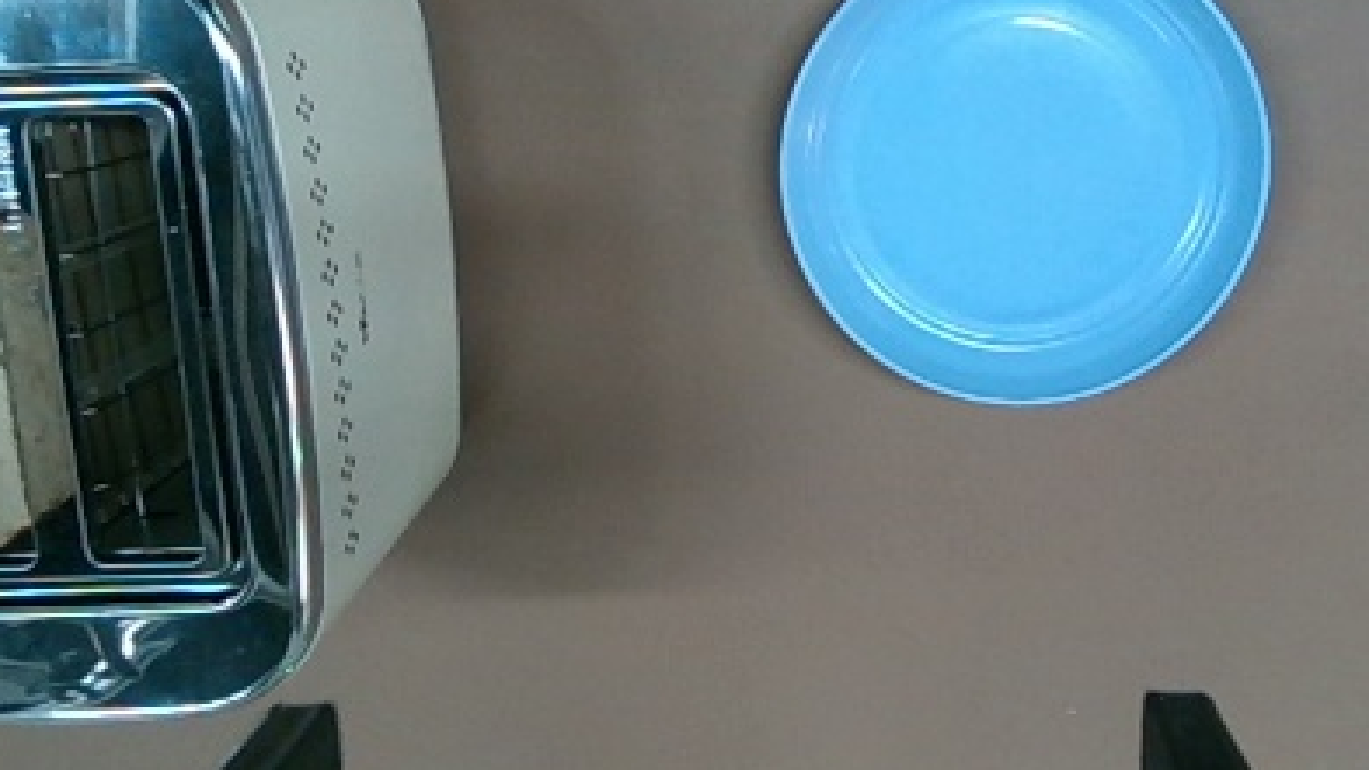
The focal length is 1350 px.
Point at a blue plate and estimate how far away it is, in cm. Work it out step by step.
Position in the image: (1022, 148)
Edges: (782, 162), (1269, 162)
Span in pixels = 1269 - 782 = 487 px
Real span: about 20.0 cm
Distance = focal length * real span / span in pixels = 1350 * 20.0 / 487 = 55.4 cm
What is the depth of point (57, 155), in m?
0.402
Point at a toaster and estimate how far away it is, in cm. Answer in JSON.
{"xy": [179, 109], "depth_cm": 38.6}
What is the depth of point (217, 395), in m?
0.407
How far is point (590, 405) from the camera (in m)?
0.595
